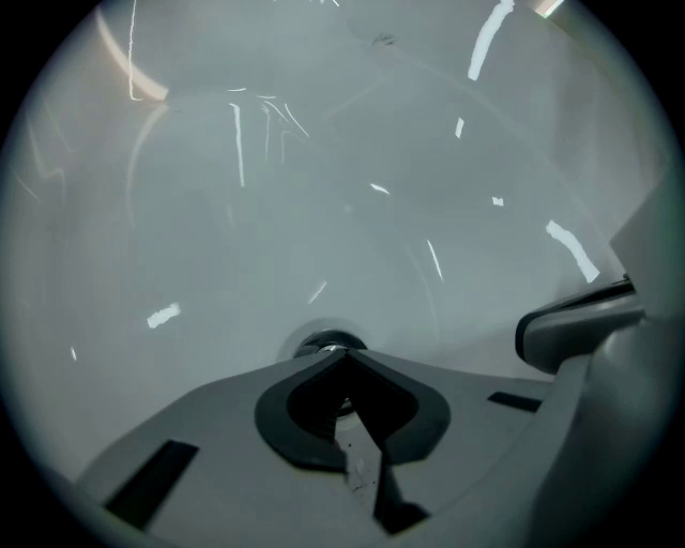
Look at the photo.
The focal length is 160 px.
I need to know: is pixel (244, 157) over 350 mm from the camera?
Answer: no
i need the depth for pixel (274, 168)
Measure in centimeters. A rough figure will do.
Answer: 15 cm
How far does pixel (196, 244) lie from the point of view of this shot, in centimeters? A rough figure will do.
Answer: 11 cm
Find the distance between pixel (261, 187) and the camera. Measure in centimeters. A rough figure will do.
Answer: 13 cm
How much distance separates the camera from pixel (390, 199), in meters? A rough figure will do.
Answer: 0.17 m
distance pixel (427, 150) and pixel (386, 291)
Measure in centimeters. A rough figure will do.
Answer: 18 cm
